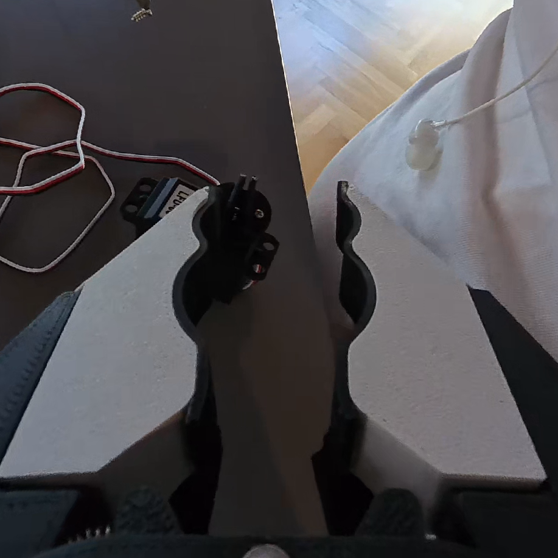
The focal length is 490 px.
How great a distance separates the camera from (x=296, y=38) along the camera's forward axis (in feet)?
6.094

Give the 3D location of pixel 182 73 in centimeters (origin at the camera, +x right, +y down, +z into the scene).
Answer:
(-4.9, -10.6, 24.2)

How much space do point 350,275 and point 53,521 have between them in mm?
67

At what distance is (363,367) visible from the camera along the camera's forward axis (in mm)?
80

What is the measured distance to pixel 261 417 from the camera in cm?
18.4

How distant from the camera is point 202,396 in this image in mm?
76

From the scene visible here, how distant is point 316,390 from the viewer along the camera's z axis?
193 millimetres

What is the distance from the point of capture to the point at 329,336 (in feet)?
0.670

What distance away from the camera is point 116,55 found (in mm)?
235

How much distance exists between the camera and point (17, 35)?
0.225 m

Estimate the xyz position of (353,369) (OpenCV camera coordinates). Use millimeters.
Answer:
(12, 14, 79)

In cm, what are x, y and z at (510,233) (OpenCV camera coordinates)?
(8.3, -1.7, 17.4)

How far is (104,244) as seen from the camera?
0.194m
